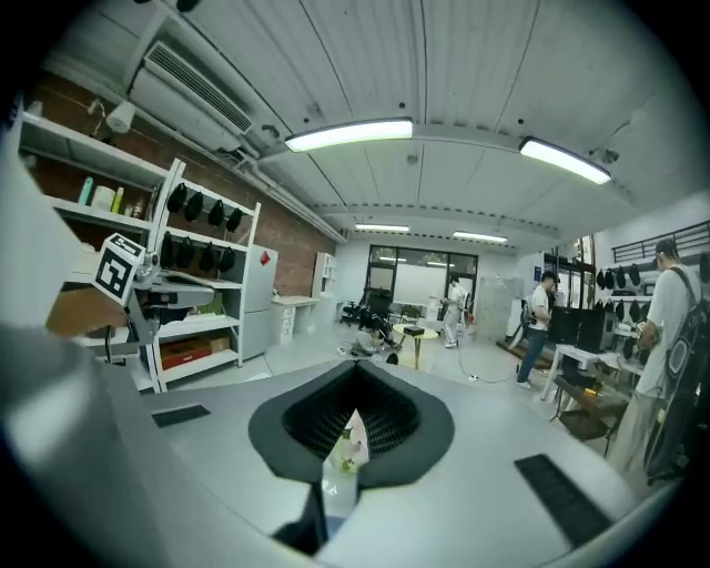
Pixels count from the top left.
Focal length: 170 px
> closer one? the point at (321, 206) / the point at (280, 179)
point at (280, 179)
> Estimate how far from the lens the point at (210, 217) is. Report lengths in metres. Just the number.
1.24
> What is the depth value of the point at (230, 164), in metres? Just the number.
1.67
